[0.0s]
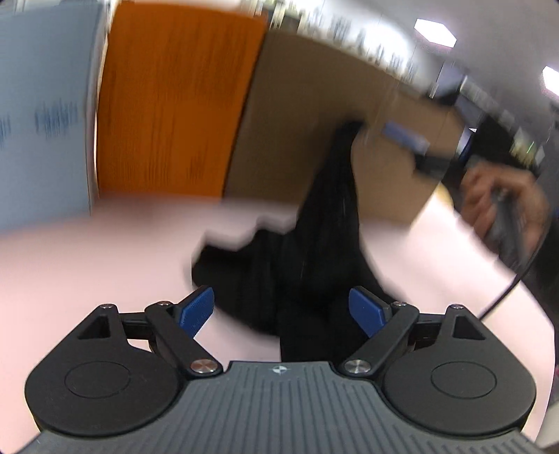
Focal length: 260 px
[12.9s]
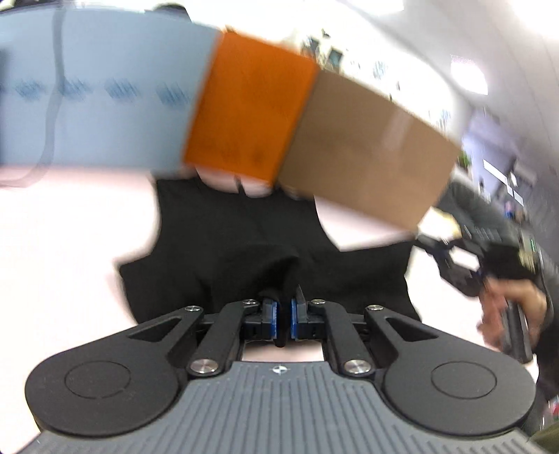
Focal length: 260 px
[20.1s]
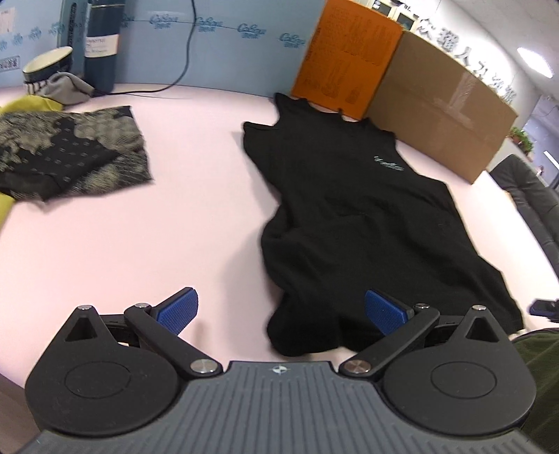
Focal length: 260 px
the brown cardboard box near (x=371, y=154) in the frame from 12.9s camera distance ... 51.6 centimetres.
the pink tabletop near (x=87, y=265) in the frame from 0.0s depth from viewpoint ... 26.7 centimetres.
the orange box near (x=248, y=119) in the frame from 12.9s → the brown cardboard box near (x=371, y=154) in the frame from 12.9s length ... 26.3 centimetres.
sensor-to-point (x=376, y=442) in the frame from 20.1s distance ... 3.6 centimetres.
